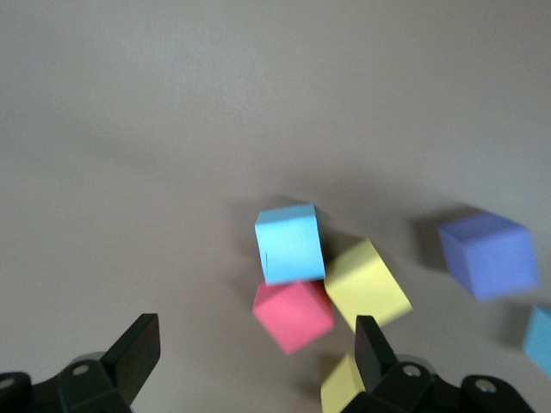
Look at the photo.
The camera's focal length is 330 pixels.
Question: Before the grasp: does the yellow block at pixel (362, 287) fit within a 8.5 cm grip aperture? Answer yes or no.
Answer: yes

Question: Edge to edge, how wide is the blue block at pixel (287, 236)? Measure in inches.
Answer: 2.3 in, roughly.

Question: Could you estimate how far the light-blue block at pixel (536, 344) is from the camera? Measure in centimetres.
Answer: 37.9 cm from the camera.

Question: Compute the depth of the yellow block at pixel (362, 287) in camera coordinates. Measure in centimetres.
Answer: About 32.4 cm.

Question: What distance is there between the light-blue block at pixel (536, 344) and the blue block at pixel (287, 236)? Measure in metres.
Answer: The distance is about 0.320 m.

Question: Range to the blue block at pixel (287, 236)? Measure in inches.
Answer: Its depth is about 12.5 in.

